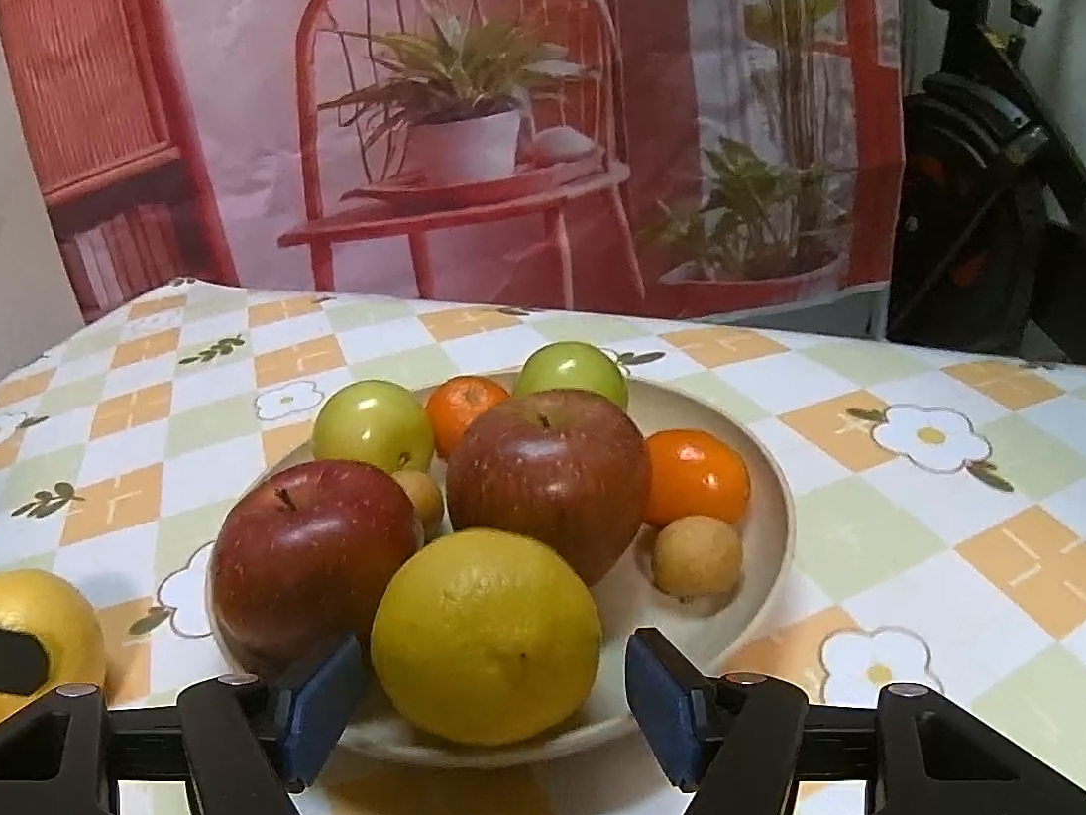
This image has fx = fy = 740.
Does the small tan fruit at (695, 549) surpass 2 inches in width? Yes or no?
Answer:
No.
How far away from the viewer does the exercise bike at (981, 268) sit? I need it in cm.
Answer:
Its depth is about 99.2 centimeters.
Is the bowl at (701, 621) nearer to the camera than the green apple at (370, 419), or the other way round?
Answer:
The nearer one is the bowl.
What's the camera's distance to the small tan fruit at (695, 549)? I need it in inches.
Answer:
Close to 8.5 inches.
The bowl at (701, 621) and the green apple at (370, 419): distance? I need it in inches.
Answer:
5.4 inches or so.
